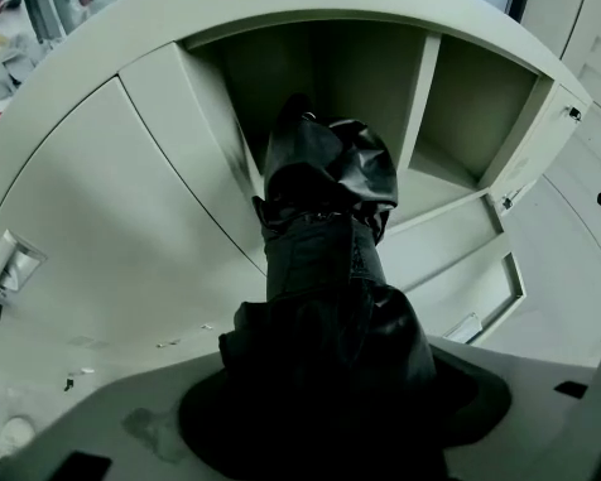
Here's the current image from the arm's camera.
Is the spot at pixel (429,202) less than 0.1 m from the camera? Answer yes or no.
No.
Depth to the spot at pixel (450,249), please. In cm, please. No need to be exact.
The camera is separated from the spot at pixel (450,249) by 26 cm.
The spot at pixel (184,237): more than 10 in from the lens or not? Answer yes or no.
No.
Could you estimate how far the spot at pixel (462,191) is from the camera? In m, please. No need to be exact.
From the viewpoint of this photo, the spot at pixel (462,191) is 0.28 m away.
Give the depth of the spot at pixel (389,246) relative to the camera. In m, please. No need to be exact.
Looking through the camera, the spot at pixel (389,246) is about 0.27 m away.
